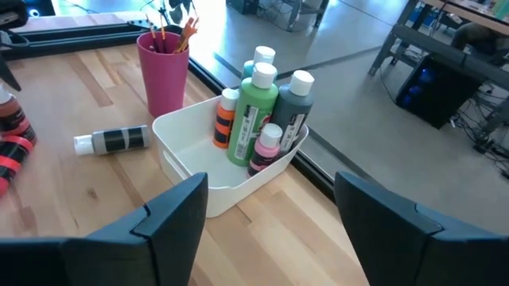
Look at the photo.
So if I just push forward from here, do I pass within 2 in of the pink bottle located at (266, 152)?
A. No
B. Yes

A.

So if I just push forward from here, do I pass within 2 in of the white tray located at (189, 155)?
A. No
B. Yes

A.

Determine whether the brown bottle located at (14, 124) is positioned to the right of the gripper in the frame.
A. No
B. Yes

A.

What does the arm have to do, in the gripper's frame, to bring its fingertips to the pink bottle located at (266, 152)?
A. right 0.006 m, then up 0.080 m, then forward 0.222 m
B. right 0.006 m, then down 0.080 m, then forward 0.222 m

B.

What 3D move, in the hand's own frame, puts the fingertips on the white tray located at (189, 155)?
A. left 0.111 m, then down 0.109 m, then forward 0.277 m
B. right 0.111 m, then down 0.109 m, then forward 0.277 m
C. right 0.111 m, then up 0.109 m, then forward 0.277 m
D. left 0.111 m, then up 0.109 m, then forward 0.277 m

A.

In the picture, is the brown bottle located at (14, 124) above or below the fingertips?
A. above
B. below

A.

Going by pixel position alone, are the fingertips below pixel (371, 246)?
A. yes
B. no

B.

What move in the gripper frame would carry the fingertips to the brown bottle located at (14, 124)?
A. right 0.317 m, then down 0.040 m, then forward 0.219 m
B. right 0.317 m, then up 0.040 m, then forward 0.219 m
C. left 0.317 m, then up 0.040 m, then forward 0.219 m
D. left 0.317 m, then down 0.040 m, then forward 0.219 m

D.

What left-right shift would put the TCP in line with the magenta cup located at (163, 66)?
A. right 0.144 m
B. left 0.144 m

B.

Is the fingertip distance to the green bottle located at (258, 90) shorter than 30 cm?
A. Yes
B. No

A.

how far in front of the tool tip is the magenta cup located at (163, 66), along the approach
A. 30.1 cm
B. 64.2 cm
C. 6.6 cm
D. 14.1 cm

A.

